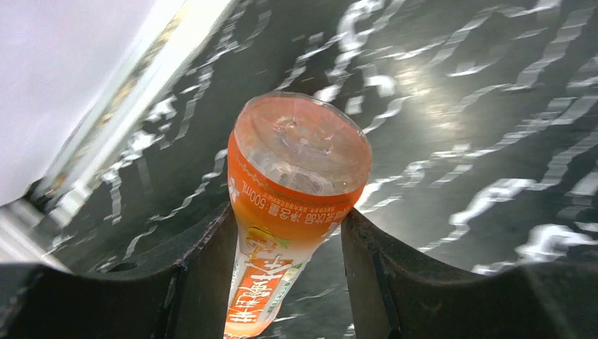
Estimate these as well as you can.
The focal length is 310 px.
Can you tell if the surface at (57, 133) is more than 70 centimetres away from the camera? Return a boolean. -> False
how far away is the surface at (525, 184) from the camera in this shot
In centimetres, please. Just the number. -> 19.4
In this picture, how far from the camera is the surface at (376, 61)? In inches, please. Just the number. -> 7.2
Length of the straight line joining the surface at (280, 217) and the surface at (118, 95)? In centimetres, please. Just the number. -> 24.4
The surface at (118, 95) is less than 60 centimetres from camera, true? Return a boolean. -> True
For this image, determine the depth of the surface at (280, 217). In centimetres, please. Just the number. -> 11.1
